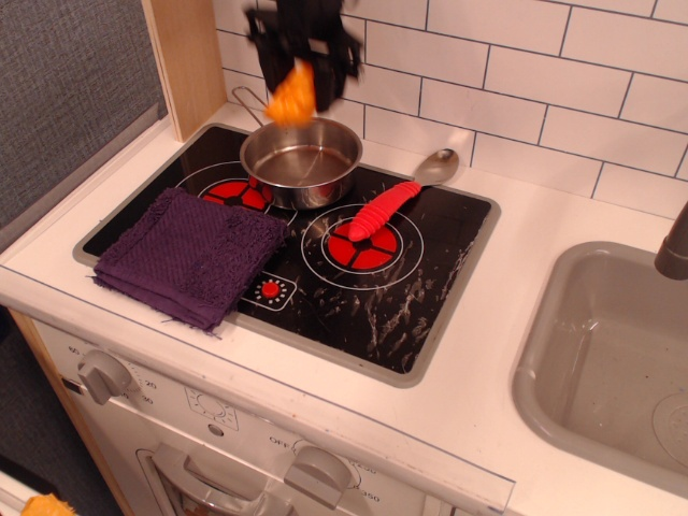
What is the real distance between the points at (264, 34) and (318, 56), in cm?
4.7
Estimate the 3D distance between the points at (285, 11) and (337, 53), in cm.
4.6
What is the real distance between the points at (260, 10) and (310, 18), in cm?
5.1
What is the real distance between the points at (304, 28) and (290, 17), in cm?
1.2
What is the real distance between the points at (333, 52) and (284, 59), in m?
0.060
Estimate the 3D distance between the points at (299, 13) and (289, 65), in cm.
7.3
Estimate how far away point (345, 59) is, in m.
0.477
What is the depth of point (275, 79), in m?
0.515
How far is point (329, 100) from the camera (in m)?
0.497
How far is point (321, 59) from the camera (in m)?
0.472
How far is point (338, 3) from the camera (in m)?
0.483
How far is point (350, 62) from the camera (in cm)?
47.0
